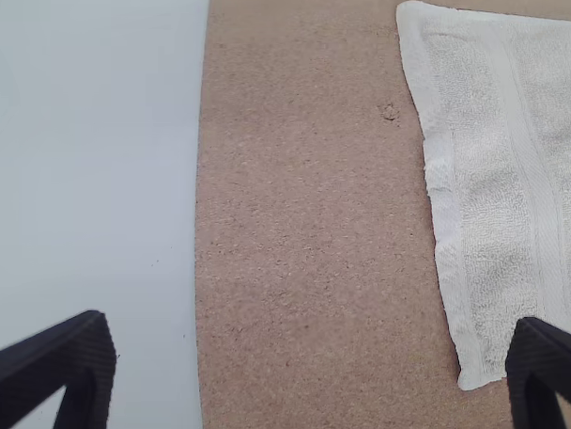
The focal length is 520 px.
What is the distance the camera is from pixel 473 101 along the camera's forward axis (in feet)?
1.065

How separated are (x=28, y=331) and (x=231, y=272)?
14.0 cm

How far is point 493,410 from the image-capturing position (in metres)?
0.253

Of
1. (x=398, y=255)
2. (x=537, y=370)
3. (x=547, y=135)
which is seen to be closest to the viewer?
(x=537, y=370)

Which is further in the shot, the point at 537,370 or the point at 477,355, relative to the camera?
the point at 477,355

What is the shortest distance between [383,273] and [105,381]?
0.212 meters

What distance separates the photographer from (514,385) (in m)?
0.090

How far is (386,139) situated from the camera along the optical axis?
1.033 ft

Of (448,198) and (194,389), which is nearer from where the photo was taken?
(194,389)

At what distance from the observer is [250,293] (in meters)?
0.282

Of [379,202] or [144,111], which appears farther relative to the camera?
[144,111]

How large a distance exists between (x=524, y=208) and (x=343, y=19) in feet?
0.607

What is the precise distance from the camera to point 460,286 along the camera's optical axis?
28.0 cm

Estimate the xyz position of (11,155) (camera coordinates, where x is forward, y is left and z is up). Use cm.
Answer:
(32.3, 20.1, 4.3)

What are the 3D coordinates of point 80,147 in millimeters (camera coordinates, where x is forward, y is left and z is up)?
(323, 140, 46)

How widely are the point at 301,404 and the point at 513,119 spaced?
0.751 ft

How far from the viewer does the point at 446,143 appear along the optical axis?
1.024ft

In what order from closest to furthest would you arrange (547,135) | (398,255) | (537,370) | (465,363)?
(537,370)
(465,363)
(398,255)
(547,135)

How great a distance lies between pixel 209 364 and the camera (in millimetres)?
268

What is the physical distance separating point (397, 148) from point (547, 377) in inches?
9.76

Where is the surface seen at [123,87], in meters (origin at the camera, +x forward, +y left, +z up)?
(0.339, 0.115, 0.089)

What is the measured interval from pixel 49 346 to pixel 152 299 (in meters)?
0.216

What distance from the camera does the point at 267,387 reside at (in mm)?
263
